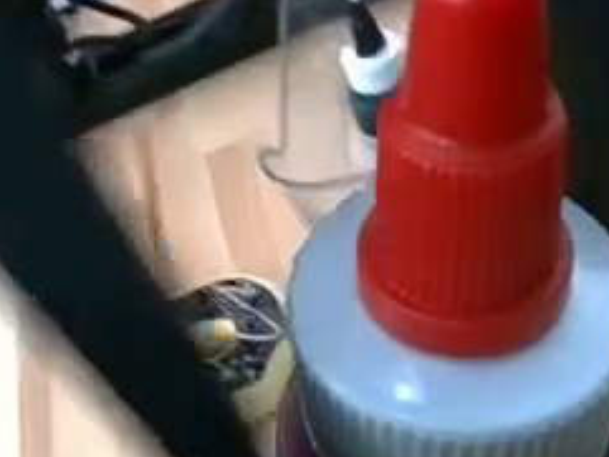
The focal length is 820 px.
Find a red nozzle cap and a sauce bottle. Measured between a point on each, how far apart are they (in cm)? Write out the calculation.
Red nozzle cap: pixel (471, 135), depth ≈ 4.6 cm
Sauce bottle: pixel (463, 438), depth ≈ 5.4 cm
Gap across the image ≈ 1.8 cm
Depth gap = 5.4 - 4.6 = 0.8 cm
Straight-line distance = √(gap across the image² + depth gap²) = √(1.8² + 0.8²) = 2.0 cm
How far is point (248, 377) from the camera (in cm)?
36.2
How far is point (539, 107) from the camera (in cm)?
4.7
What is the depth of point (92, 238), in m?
0.056
